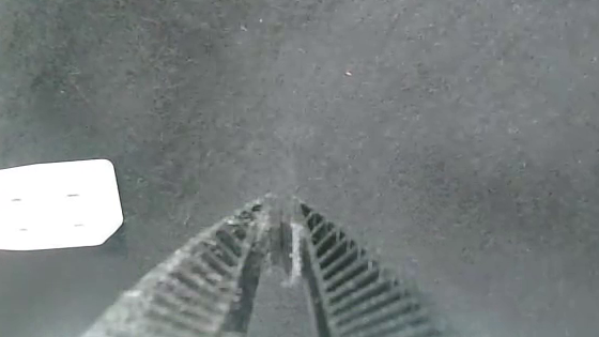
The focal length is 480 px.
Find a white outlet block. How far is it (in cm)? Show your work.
Position in the image: (46, 202)
Endpoints: (45, 164), (52, 248)
Span in pixels = √((52 − 45)² + (248 − 164)²) = 84 px
Real span ≈ 3.7 cm
Distance = focal length × real span ÷ span in pixels = 480 × 3.7 ÷ 84 = 21.1 cm
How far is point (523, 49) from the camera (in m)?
0.18
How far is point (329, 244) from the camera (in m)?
0.11
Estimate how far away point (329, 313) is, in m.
0.09
